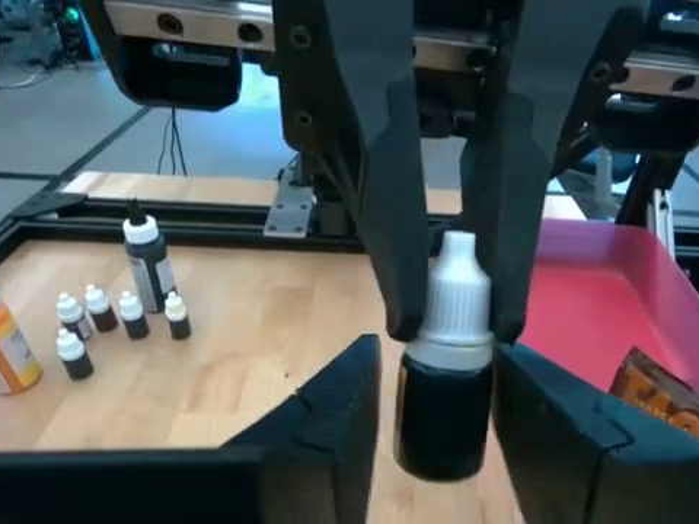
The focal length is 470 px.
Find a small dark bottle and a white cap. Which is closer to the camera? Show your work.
Small dark bottle: pixel (130, 306), depth ≈ 41.8 cm
White cap: pixel (69, 344), depth ≈ 37.7 cm
Depths: 37.7 < 41.8
Answer: white cap
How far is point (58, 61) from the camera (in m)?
3.837
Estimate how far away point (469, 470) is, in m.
0.089
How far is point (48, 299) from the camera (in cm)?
47.0
